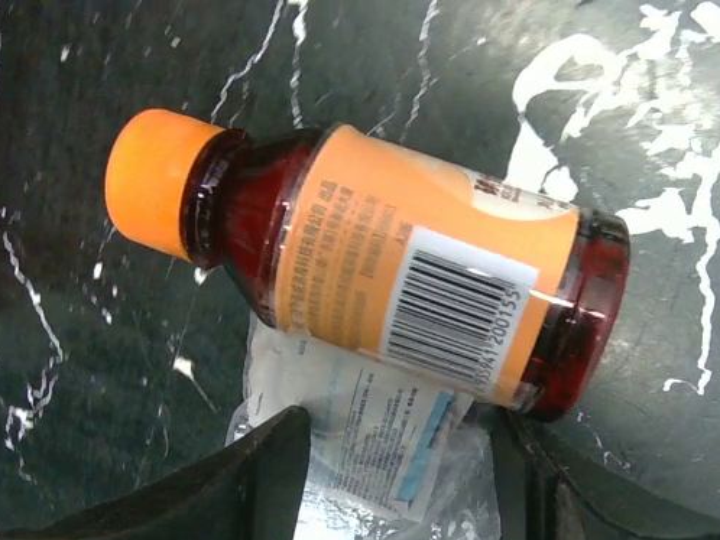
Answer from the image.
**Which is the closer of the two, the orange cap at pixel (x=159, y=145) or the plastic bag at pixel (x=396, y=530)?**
the orange cap

